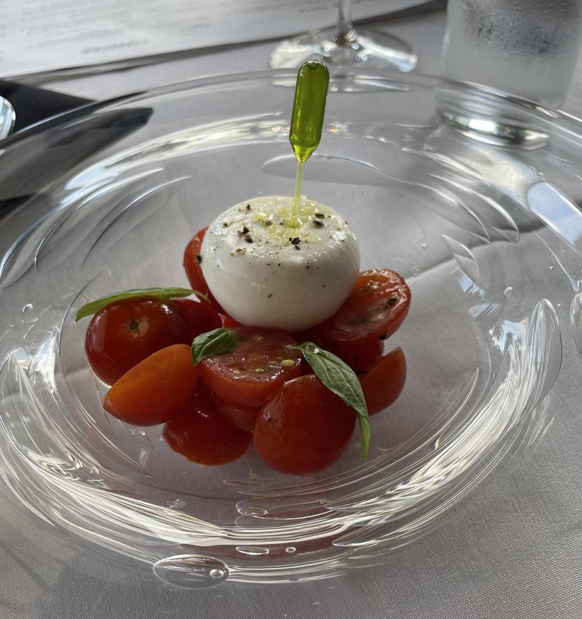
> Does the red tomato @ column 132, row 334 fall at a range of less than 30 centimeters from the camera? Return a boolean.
false
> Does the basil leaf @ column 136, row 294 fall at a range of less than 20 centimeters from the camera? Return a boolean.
false
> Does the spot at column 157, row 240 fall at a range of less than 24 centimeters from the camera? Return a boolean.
false
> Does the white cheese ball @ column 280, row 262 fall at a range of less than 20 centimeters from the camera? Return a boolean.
false
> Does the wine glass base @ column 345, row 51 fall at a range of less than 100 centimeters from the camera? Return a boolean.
true
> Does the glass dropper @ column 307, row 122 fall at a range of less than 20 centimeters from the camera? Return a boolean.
false
